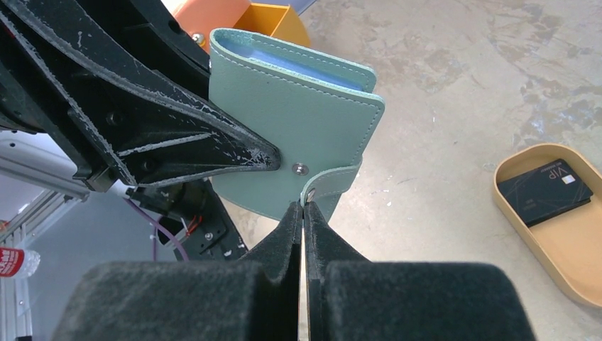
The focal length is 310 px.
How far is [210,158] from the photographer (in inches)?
6.30

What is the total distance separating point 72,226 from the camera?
0.735 m

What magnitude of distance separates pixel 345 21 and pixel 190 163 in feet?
1.959

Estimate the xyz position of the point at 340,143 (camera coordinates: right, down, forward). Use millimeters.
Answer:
(15, -15, 142)

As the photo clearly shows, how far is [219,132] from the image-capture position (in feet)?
0.479

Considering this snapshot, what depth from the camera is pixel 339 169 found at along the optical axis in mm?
148

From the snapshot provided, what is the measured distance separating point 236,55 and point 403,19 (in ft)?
1.889

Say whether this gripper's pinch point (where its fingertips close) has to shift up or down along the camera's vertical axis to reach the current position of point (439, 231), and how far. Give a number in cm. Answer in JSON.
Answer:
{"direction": "down", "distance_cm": 6.2}

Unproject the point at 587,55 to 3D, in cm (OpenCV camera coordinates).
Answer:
(40.5, -17.3, 44.0)

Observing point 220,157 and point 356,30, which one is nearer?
point 220,157

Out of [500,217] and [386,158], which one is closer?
[500,217]

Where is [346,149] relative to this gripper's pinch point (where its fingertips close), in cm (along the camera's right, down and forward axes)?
(2.0, -2.7, -0.6)

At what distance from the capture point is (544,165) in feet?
1.275

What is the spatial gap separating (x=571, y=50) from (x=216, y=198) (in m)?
0.627

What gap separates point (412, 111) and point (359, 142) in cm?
41.4

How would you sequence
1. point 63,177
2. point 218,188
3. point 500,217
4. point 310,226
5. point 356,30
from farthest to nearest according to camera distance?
point 63,177 → point 356,30 → point 500,217 → point 218,188 → point 310,226

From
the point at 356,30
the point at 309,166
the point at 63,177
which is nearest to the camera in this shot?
the point at 309,166

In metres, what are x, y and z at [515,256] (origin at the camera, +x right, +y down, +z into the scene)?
(0.263, 0.102, 0.384)

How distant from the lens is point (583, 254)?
35.5 centimetres

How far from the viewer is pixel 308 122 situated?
0.138m

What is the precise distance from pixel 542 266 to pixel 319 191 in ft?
1.202

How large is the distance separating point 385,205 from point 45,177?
0.743 meters

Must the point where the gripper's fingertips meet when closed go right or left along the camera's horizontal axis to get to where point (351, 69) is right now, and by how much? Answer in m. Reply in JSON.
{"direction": "right", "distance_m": 0.021}

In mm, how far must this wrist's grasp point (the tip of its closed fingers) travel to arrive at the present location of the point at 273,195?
34

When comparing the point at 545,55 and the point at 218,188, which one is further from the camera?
the point at 545,55

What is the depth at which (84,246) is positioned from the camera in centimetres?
69.0

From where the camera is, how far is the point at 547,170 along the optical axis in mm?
384
